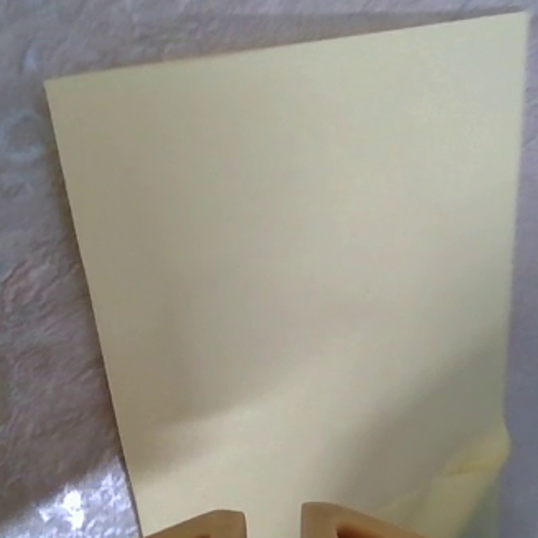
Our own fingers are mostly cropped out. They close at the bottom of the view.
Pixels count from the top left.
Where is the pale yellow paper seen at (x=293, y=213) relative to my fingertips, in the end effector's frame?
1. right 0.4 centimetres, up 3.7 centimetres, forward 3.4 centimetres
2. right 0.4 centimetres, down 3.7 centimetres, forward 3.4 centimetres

1.

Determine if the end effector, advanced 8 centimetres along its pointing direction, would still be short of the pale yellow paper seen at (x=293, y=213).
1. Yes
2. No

2.

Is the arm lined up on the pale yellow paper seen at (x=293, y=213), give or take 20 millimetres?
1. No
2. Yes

1.

